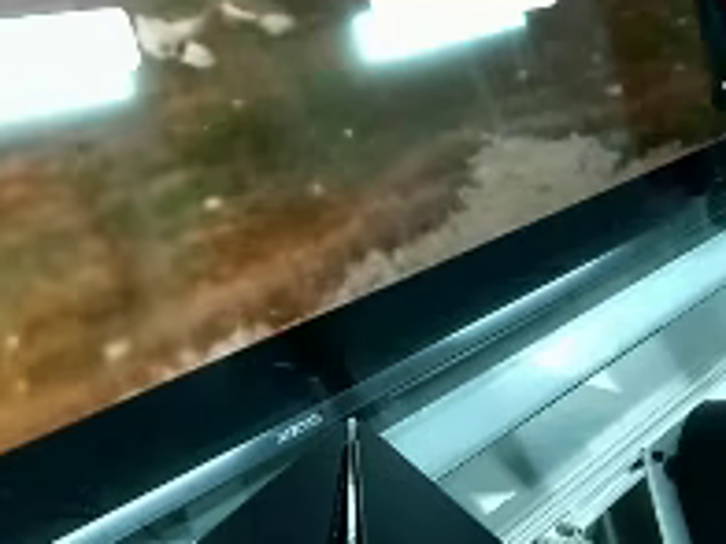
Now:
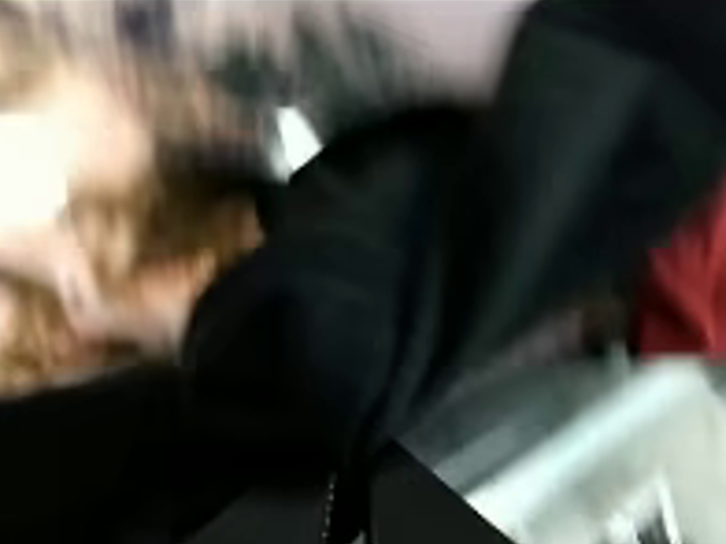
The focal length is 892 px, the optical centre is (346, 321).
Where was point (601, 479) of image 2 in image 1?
[700, 319]
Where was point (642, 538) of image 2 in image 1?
out of view
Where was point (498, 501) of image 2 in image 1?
[558, 337]
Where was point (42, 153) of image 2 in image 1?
out of view
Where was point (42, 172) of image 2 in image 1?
out of view
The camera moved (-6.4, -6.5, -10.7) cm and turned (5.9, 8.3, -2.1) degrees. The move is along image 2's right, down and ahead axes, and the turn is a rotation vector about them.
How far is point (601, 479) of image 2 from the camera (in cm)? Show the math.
Same point in image 1: (700, 319)
Lens distortion: small
With the camera's turn undone = (700, 319) rotated by (-5.9, -8.3, 2.1) degrees = (557, 420)
Parallax in y = 420 - 479 = -59 px
Pixels from centre = 420 - 321 = 99 px
Depth = (focal length * move down - pixels from centre * move ahead) / parallax = (892 * (-6.5) - 99 * (-10.7)) / (-59) = (-5798 - (-1059.3)) / (-59) = -4738.7 / (-59) = 80.3 cm
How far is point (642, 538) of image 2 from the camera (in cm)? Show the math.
Same point in image 1: out of view, so can't triangulate
Depth by eye ~ 84.6 cm
